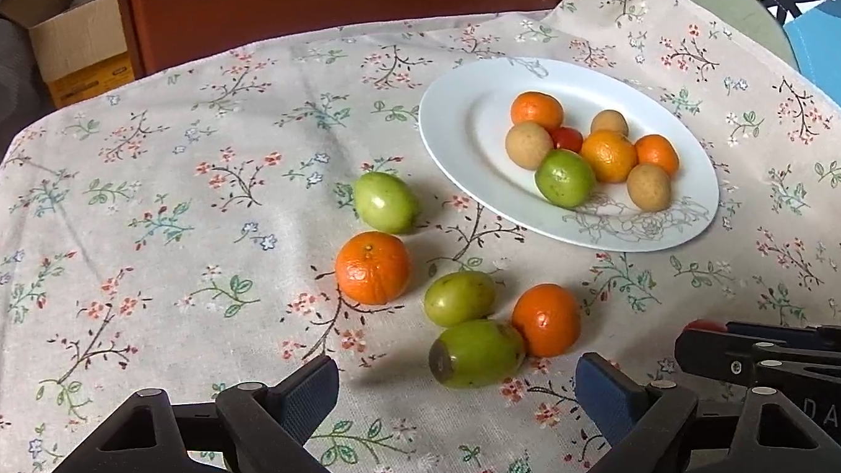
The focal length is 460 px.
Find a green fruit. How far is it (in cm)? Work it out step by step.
Pixel: (474, 352)
Endpoints: (429, 356), (524, 350)
Size in pixels = sqrt((524 - 429)^2 + (356 - 350)^2) = 95 px
True size: about 3.6 cm
Depth = focal length * true size / size in pixels = 460 * 3.6 / 95 = 17.4 cm
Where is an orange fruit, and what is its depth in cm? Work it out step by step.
Pixel: (371, 262)
Endpoints: (335, 268), (409, 268)
Size in pixels = 409 - 335 = 74 px
True size: about 3.2 cm
Depth = focal length * true size / size in pixels = 460 * 3.2 / 74 = 19.9 cm
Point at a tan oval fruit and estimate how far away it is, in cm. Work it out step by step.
Pixel: (529, 142)
Endpoints: (513, 161), (541, 126)
Size in pixels = sqrt((541 - 513)^2 + (161 - 126)^2) = 45 px
True size: about 2.6 cm
Depth = focal length * true size / size in pixels = 460 * 2.6 / 45 = 26.6 cm
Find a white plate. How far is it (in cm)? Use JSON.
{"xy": [464, 114], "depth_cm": 29.4}
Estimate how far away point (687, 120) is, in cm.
35.5
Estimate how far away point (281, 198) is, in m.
0.234
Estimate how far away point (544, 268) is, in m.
0.227
